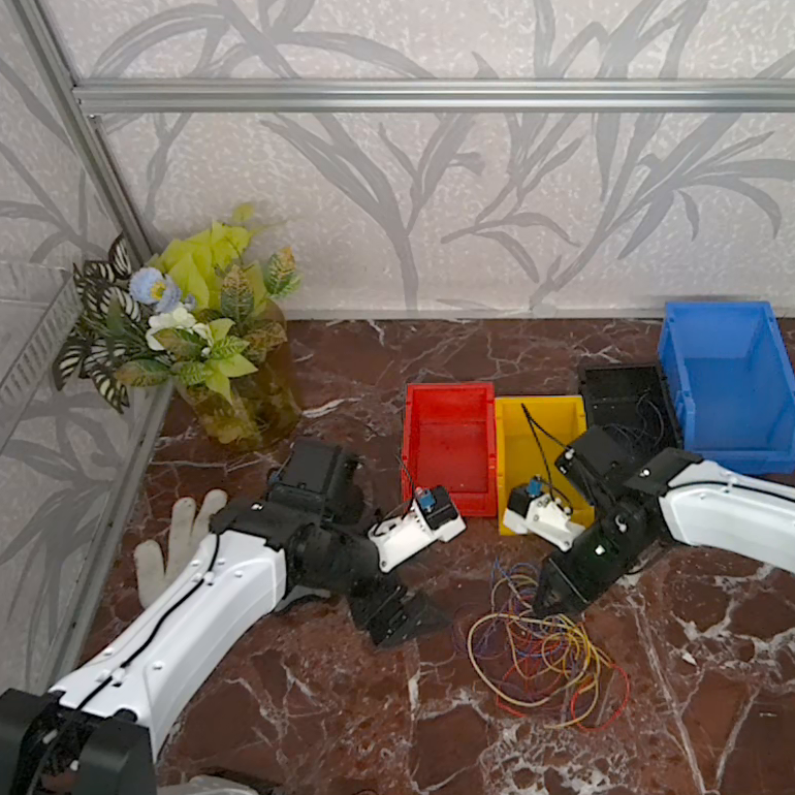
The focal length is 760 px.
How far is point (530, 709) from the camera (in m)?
0.838
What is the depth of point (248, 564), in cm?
56.4
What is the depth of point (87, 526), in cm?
102.4
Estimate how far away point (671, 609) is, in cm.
92.0
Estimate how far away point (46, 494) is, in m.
0.944
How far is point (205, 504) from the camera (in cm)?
100.6
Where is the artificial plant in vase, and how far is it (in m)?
(197, 316), 0.913 m
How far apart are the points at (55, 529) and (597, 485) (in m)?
0.694
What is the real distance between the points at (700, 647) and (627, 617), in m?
0.090
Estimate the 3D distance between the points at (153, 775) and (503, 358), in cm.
81.6
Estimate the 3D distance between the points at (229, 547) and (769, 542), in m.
0.410
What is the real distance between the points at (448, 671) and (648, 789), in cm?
24.7
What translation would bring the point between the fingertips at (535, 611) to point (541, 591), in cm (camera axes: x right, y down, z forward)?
0.6, -2.9, -2.0
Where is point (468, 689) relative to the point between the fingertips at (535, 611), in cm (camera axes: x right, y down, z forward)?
-7.6, 8.4, -1.0
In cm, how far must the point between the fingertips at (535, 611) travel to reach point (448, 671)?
12.2
